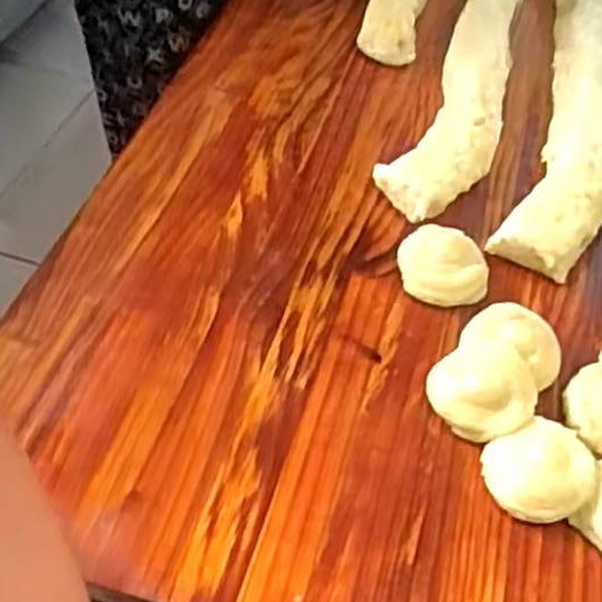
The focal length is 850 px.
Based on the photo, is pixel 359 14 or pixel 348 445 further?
pixel 359 14

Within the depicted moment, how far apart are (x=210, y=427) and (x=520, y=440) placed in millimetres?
232

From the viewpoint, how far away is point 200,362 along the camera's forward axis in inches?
27.11

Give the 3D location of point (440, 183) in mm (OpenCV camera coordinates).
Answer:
(132, -111, 798)

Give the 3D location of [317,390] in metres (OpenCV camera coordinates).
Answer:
(0.013, 0.071, 0.673)

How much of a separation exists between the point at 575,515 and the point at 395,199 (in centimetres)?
34.0

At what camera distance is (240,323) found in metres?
0.71

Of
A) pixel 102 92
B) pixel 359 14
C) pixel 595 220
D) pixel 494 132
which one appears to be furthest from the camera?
pixel 102 92

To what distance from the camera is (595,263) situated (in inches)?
30.90

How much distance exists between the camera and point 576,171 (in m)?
0.81

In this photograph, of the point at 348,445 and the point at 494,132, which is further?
the point at 494,132

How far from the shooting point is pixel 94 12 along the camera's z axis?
3.860ft

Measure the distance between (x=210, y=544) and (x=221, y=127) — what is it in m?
0.45

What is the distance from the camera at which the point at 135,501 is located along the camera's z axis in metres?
0.60

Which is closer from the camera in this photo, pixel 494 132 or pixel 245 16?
pixel 494 132

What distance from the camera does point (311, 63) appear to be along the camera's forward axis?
980 millimetres

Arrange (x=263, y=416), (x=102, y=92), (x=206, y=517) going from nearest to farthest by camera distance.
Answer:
(x=206, y=517) → (x=263, y=416) → (x=102, y=92)

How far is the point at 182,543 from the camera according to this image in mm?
583

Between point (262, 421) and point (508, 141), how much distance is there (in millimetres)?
457

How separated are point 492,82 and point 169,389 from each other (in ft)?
1.54

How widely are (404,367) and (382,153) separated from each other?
259 mm

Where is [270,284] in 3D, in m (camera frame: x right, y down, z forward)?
(-0.026, -0.014, 0.736)

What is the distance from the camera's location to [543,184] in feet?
2.63
